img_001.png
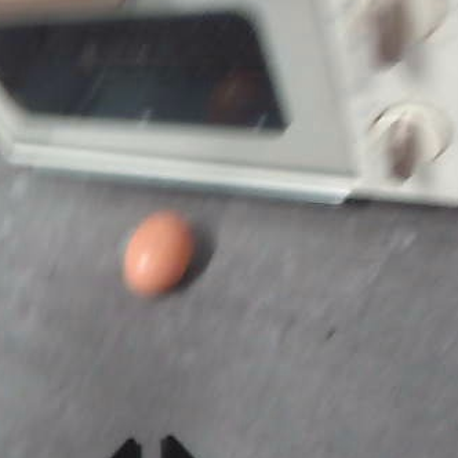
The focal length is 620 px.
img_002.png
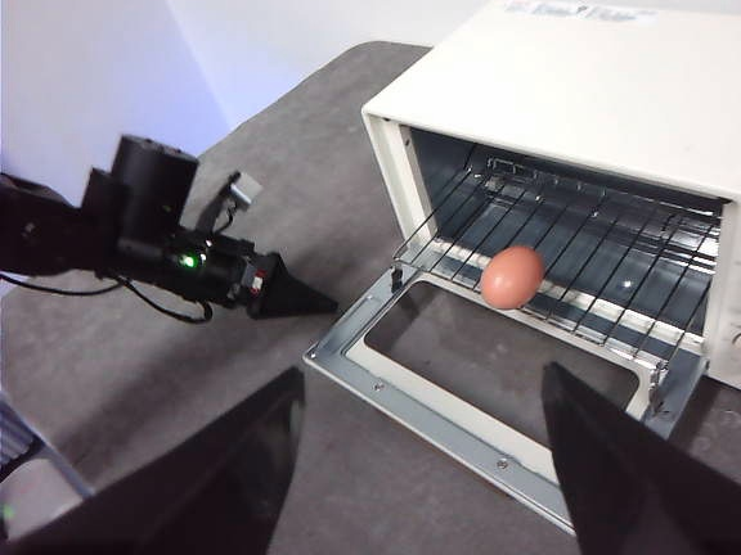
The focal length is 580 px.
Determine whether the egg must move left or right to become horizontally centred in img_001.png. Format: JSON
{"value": "right"}

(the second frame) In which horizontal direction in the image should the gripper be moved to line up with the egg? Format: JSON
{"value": "right"}

